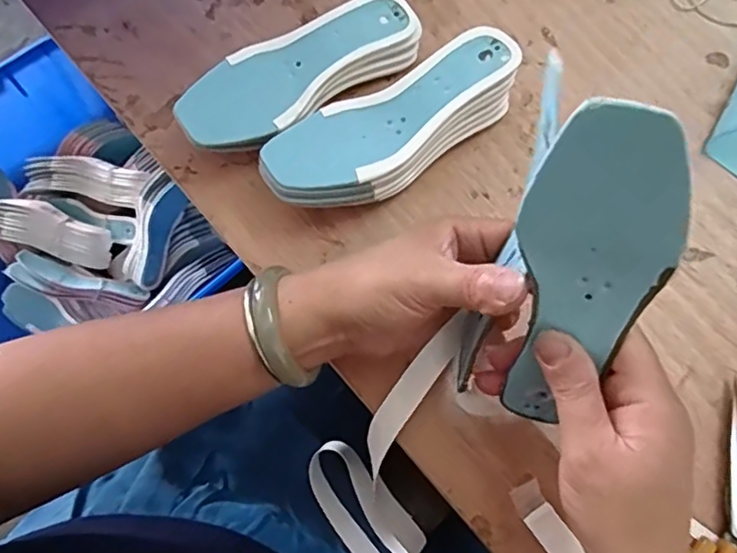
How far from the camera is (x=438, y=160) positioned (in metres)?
0.42

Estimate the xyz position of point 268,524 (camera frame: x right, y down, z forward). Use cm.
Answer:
(-7.1, 17.7, 43.1)

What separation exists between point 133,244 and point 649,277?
38.48 inches

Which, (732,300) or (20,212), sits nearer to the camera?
(732,300)

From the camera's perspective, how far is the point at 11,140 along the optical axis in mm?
1137

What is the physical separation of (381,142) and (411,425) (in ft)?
0.60

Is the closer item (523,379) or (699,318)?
(523,379)

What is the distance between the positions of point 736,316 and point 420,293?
0.799 ft

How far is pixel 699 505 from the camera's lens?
0.35 metres

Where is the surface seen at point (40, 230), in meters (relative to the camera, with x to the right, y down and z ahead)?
(-0.555, -0.078, 1.036)

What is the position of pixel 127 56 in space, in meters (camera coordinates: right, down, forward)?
(-0.183, -0.168, 0.462)

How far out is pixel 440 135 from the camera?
39.6cm

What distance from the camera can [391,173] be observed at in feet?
1.27

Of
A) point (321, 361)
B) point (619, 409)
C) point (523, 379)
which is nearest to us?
point (619, 409)

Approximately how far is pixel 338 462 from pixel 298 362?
0.19m

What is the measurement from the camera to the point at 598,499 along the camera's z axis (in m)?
0.26

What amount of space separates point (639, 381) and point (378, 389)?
0.16 metres

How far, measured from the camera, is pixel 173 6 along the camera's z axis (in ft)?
1.55

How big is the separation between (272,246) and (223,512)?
0.19 m

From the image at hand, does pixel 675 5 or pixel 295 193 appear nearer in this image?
pixel 295 193

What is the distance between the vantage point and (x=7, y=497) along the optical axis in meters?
0.34

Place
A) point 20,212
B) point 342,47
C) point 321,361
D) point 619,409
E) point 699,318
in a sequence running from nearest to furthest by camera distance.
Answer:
point 619,409 → point 321,361 → point 699,318 → point 342,47 → point 20,212

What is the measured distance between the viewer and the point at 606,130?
20.0 centimetres
